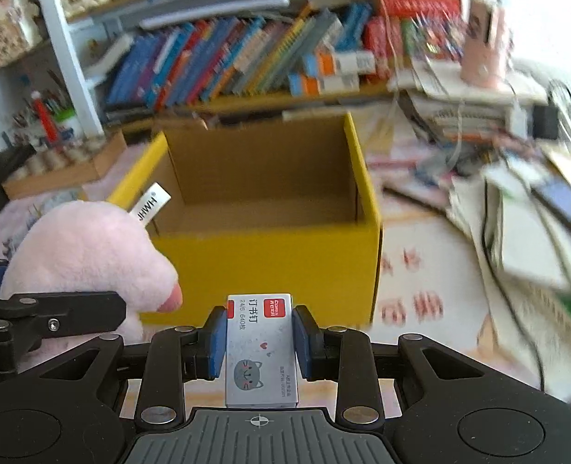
- Which is closer: point column 278, row 401, the yellow cardboard box at column 269, row 272? Tell me briefly.
- Point column 278, row 401 is closest.
- So how far away from us is point column 424, row 241 in this picture (inches)? Tell me briefly.
- About 14.4 inches.
- How far is the small grey staple box at column 261, row 351 from where the picture was taken (inches)? Tell me briefly.
- Roughly 5.2 inches.
- How far does point column 281, row 5 lie from the point of view of this shot (inches)? Tell me briefly.
- It's 23.3 inches away.
- How far is point column 428, row 120 from me, looking through this camera (inches)? Tell me briefly.
- Close to 20.6 inches.
